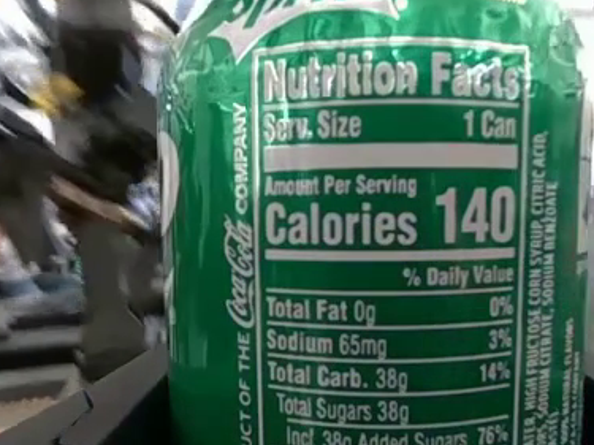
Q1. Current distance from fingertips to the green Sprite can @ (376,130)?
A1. 60 millimeters

